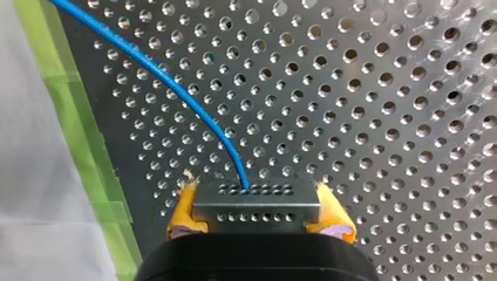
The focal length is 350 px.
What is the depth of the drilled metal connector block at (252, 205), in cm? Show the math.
Actual size ≈ 3.9 cm
Edge pixels: (193, 207), (319, 204)
Apparent size = √((319 - 193)² + (207 - 204)²) = 126 px
Distance from the camera = focal length · actual size / apparent size = 350 · 3.9 / 126 = 10.8 cm
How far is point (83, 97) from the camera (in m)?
0.311
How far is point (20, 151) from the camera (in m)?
0.372
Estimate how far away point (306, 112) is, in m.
0.262
